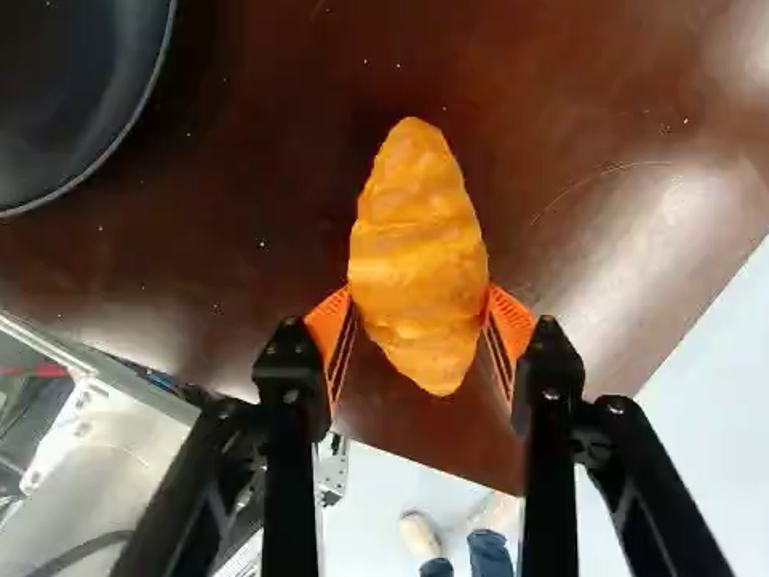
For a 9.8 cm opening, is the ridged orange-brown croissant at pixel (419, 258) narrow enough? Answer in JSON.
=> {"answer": true}
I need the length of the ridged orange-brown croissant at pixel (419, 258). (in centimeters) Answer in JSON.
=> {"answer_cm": 12.3}
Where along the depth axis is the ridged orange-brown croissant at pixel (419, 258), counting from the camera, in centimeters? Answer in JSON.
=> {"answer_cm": 15.9}
